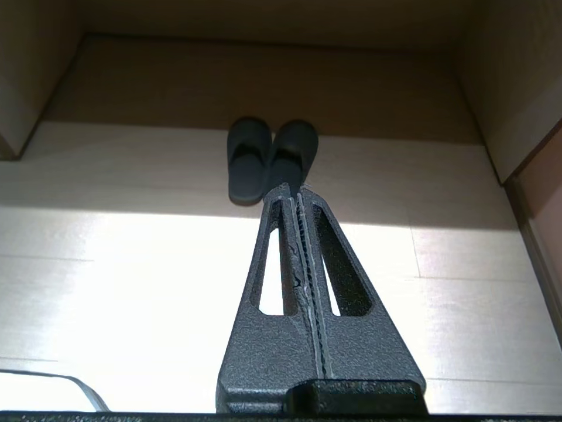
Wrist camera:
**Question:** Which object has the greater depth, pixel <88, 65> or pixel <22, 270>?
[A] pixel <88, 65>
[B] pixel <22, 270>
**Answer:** [A] pixel <88, 65>

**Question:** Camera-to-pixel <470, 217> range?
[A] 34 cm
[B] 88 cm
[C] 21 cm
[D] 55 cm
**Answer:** [B] 88 cm

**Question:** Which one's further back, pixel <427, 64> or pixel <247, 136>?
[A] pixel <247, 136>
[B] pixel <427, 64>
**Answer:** [B] pixel <427, 64>

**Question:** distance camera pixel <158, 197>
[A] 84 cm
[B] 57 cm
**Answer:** [A] 84 cm

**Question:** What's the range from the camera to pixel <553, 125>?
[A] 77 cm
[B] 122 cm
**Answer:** [A] 77 cm

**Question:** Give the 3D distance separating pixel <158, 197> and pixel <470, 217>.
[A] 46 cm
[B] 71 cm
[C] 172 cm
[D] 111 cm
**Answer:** [B] 71 cm

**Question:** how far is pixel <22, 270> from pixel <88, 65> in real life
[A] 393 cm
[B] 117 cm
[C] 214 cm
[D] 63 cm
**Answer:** [D] 63 cm

